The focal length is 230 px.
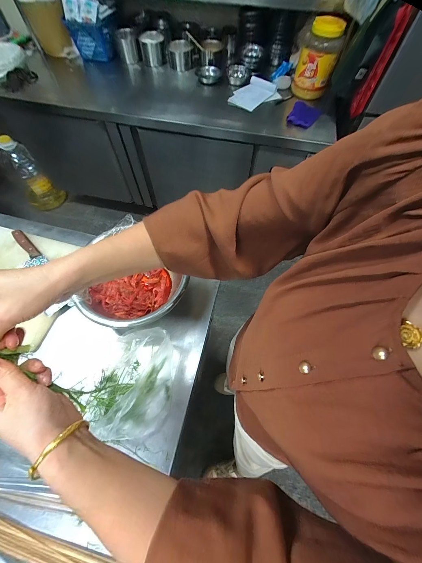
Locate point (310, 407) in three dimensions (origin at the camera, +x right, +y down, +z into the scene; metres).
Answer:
(0.091, 0.116, 0.210)

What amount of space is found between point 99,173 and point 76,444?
163.4cm

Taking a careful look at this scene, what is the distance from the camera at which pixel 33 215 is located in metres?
1.726

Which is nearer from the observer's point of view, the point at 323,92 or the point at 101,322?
the point at 101,322

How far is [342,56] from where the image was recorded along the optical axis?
1053 millimetres

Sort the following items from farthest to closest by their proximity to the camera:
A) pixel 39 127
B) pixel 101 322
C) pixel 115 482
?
pixel 39 127 → pixel 101 322 → pixel 115 482

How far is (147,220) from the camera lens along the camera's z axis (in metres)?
0.306

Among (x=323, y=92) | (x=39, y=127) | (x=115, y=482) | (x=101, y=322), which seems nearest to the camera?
(x=115, y=482)

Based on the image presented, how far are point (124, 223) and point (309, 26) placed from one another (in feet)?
5.006

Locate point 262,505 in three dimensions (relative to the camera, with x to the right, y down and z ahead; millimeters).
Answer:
(50, 222, 226)

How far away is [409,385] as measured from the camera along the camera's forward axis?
16.2cm

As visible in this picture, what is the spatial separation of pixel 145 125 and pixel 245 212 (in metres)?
1.122

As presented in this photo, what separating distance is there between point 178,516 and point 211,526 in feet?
0.104

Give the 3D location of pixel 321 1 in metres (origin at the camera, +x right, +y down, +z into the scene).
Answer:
(0.481, -1.219, 0.996)

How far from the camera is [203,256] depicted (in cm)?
34.0

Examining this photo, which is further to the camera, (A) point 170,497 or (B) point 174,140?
(B) point 174,140

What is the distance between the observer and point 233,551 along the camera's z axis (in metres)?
0.197

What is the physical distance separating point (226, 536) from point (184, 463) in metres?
1.128

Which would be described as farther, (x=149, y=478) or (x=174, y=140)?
(x=174, y=140)

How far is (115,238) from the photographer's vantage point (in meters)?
0.288

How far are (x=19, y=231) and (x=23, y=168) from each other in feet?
4.179

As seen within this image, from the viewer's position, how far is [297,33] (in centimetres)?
125.5

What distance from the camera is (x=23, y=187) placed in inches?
65.98
